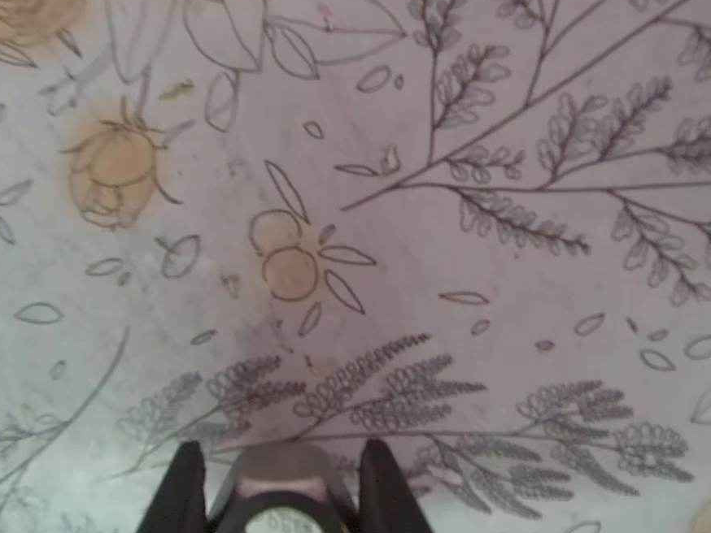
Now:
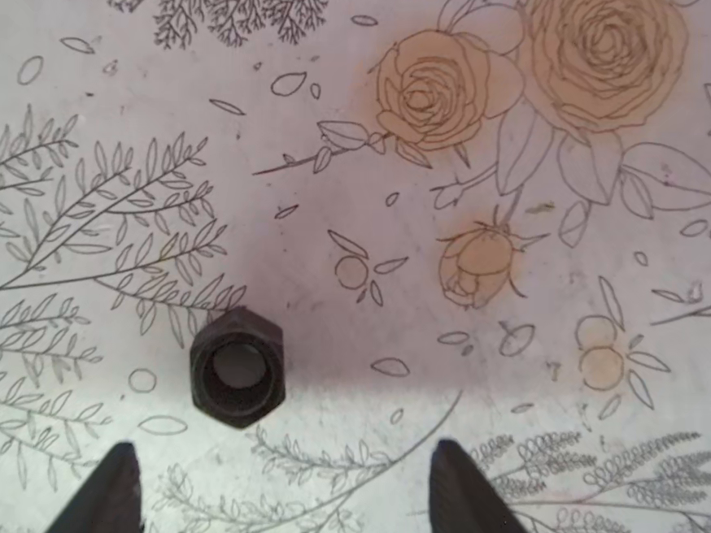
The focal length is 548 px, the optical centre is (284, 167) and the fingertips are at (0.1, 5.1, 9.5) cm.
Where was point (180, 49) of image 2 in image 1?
out of view
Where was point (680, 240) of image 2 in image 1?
[359, 97]
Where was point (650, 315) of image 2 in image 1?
[338, 199]
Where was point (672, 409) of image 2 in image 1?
[388, 309]
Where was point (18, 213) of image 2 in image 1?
out of view
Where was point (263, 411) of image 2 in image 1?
out of view
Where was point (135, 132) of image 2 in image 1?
out of view
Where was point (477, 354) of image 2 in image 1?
[137, 282]
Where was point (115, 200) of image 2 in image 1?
out of view
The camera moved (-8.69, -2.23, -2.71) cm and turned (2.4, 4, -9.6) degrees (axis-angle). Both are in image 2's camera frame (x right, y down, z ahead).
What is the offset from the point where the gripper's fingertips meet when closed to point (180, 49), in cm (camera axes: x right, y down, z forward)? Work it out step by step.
Match in image 1: out of view, so can't triangulate
Estimated depth ~ 12.8 cm
Right of the camera ~ -2.4 cm
Down from the camera ~ -2.6 cm
Offset = (right, down, depth) - fingertips = (-2.4, -2.6, 12.8) - (0.1, 5.1, 9.5) = (-2.5, -7.7, 3.3) cm
Between the fingers? no
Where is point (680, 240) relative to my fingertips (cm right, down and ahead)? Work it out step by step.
Match in image 1: (359, 97)
Lens distortion: small
Corrected for the turn = (359, 97) rotated by (-2.4, -4, 9.6) degrees = (329, 131)
Parallax in x = 329 - 680 = -351 px
Pixels from centre = 329 - 284 = 45 px
Depth = (focal length * move right - pixels from centre * move ahead) / parallax = (548 * (-8.69) - 45 * (-2.71)) / (-351) = (-4762.12 - (-121.95)) / (-351) = -4640.17 / (-351) = 13.2 cm
Right of the camera ~ 9.6 cm
Down from the camera ~ 1.6 cm
Offset = (right, down, depth) - fingertips = (9.6, 1.6, 13.2) - (0.1, 5.1, 9.5) = (9.5, -3.5, 3.7) cm
Between the fingers? no
